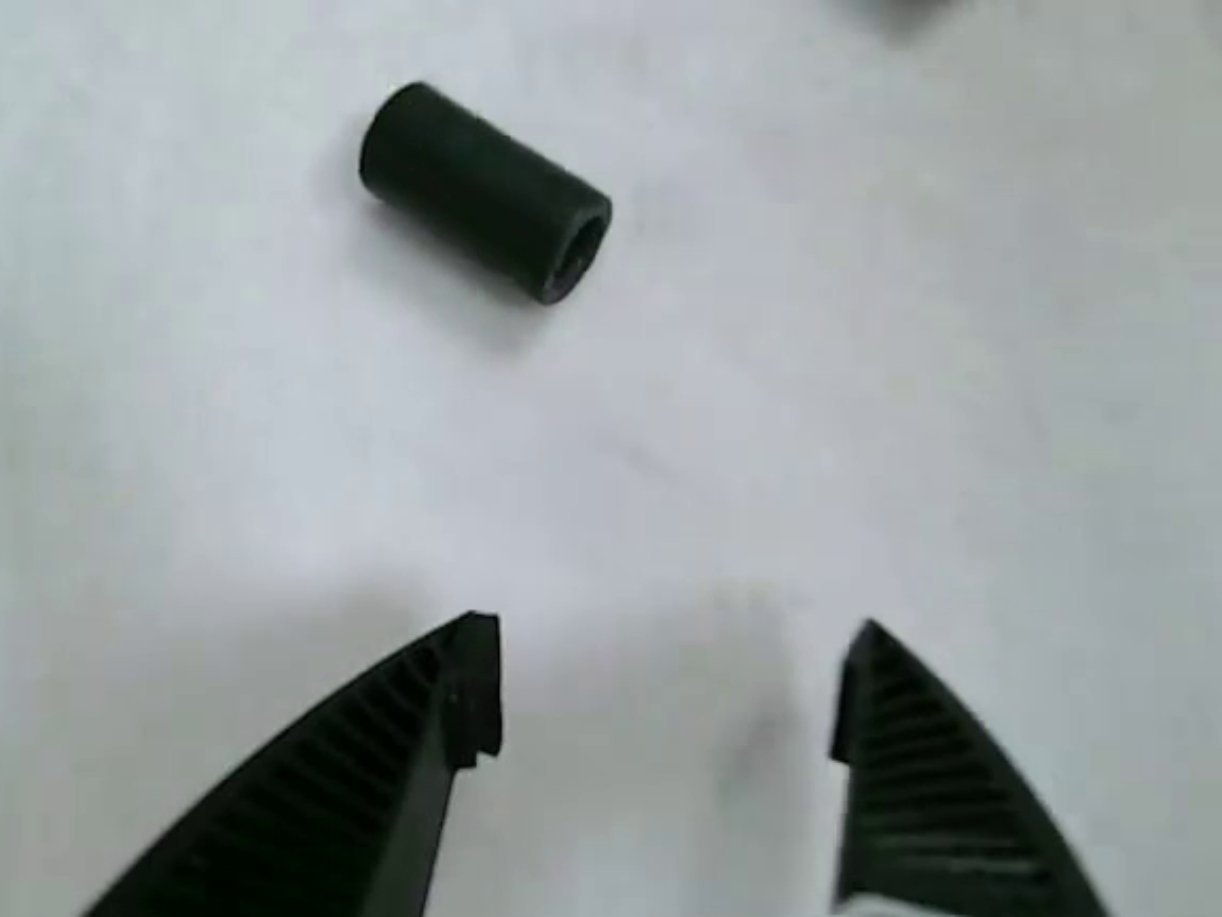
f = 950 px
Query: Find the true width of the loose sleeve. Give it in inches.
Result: Around 0.6 inches, I'd say.
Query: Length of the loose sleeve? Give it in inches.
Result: Around 1.4 inches long.
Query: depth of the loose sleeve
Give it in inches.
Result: 5.2 inches or so.
